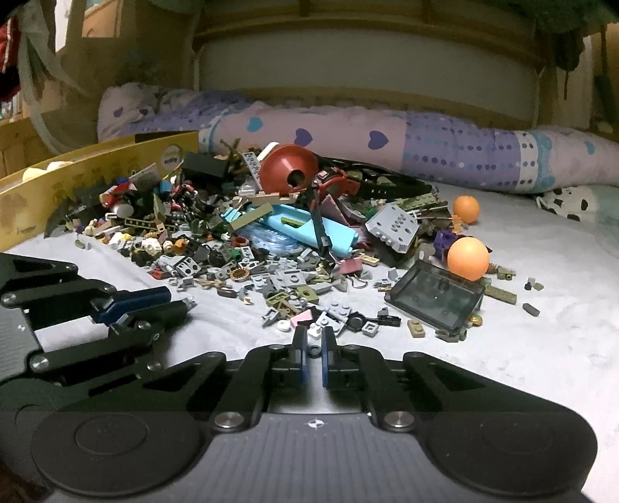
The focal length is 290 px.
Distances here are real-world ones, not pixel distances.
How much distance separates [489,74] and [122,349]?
1687 millimetres

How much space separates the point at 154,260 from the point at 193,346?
135 mm

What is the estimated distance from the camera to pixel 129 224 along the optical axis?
294 mm

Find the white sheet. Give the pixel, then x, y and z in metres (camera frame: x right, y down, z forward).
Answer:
[541, 348], at (0.163, 0.060, 0.156)

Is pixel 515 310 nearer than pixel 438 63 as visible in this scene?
Yes

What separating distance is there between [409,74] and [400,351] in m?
1.49

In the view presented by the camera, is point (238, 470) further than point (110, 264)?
No

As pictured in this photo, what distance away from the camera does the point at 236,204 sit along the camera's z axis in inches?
12.60

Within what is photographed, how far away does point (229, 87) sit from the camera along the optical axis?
1.39m

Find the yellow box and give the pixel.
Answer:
(58,193)

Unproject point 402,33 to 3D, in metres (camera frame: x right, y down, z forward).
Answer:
(0.430, -1.158, 1.046)

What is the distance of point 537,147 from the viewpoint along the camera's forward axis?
19.04 inches

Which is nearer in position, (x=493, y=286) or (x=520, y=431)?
(x=520, y=431)

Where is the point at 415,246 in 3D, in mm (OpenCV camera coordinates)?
(97, -19, 270)

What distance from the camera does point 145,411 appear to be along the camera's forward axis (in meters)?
0.05

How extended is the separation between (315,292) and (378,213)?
0.371 ft

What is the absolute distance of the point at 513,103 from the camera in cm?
107.0

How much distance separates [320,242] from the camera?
242 millimetres

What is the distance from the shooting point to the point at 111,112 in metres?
0.80
